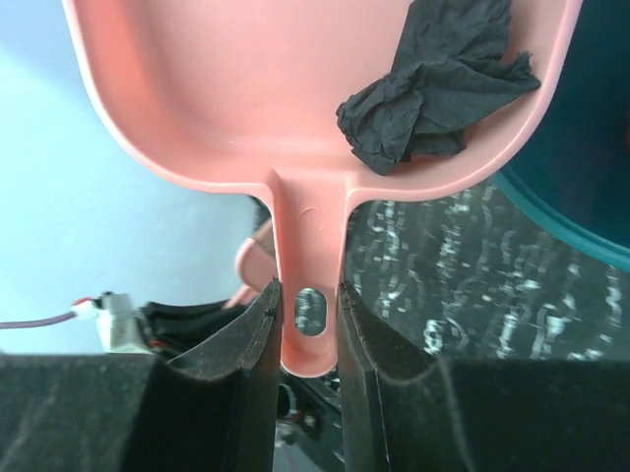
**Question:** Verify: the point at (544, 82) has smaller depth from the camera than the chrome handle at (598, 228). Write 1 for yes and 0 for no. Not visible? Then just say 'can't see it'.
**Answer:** can't see it

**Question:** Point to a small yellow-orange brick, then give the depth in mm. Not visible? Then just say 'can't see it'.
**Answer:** can't see it

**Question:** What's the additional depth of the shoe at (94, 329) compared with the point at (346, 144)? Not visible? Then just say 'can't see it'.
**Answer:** can't see it

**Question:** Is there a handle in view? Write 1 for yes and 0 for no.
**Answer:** 1

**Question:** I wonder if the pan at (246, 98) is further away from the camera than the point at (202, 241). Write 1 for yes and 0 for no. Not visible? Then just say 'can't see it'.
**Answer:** 0

